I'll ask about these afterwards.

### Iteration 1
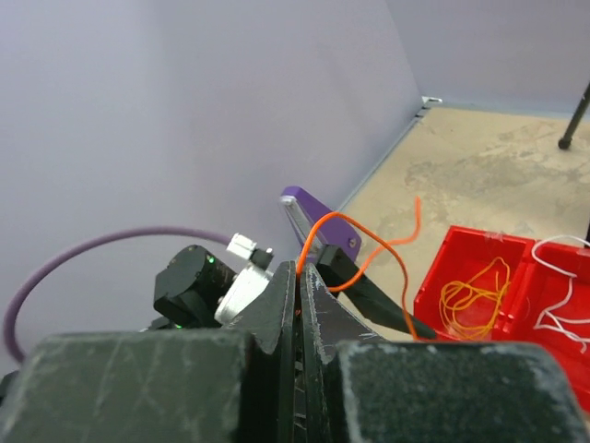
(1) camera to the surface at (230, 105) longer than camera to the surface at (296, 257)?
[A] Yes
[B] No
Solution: B
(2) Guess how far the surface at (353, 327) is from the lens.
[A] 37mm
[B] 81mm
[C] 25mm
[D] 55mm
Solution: B
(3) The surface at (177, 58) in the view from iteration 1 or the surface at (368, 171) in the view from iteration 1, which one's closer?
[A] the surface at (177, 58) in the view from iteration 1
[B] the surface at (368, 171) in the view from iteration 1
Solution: A
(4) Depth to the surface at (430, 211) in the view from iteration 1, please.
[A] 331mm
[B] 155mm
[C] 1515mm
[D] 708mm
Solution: D

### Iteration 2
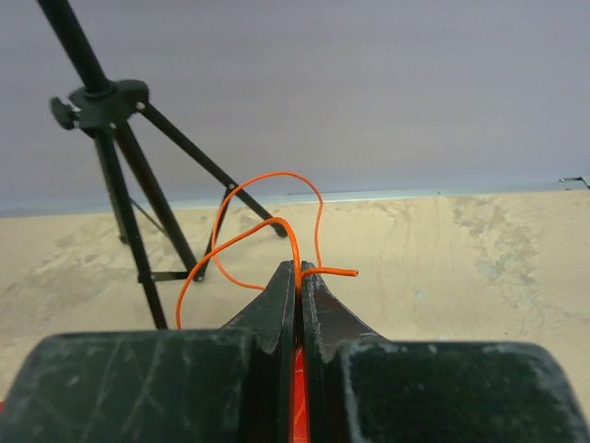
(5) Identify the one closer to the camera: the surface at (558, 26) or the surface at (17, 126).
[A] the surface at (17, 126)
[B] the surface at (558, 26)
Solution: B

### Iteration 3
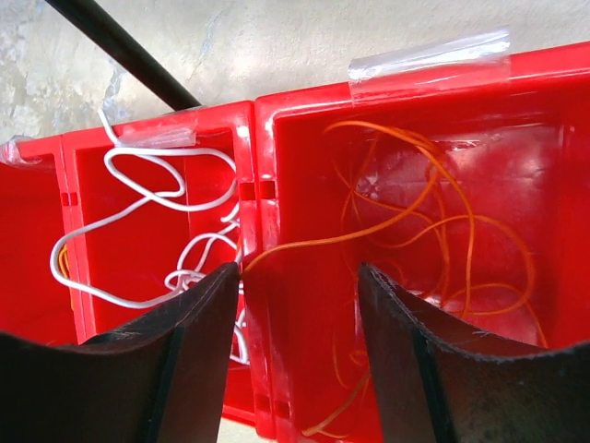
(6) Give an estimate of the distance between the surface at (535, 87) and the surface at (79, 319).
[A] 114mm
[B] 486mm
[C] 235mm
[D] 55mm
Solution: C
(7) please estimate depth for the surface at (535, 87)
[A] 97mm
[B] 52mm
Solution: A
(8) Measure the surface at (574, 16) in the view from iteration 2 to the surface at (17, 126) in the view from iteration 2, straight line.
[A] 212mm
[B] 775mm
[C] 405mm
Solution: B

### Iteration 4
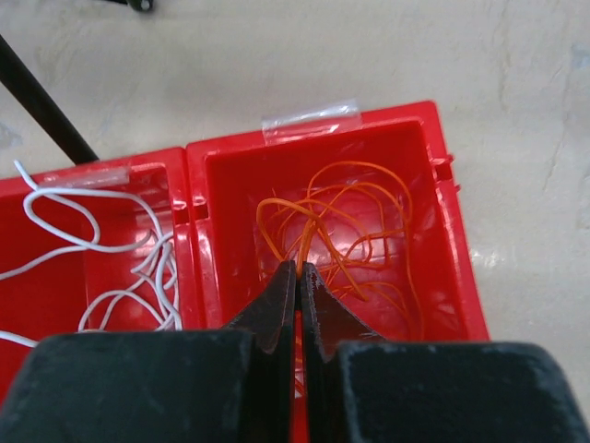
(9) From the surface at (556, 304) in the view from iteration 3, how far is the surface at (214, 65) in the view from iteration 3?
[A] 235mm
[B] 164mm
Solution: A
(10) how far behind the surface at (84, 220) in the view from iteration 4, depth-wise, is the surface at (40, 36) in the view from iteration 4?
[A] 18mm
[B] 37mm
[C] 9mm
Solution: B
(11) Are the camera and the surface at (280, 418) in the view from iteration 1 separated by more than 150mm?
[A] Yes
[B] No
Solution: B
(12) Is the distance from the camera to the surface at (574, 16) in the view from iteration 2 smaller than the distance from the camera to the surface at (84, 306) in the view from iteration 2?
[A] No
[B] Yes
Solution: B
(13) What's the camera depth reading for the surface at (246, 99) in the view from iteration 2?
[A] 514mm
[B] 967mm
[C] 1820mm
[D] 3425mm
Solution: A
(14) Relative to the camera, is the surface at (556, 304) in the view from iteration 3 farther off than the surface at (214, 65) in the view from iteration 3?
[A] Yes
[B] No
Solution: B
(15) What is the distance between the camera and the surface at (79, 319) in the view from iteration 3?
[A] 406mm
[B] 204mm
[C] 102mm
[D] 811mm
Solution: B
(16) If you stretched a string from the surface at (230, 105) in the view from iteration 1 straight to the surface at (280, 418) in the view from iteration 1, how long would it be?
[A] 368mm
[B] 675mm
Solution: B
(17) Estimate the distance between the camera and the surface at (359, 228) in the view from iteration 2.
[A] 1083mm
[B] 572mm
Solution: B
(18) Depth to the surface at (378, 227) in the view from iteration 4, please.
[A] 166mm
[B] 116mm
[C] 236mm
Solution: C
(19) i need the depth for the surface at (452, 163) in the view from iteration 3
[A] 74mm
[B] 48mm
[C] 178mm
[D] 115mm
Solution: C
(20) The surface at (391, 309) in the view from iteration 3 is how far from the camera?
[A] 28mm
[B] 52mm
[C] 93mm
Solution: C
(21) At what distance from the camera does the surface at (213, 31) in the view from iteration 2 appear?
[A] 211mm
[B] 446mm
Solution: B
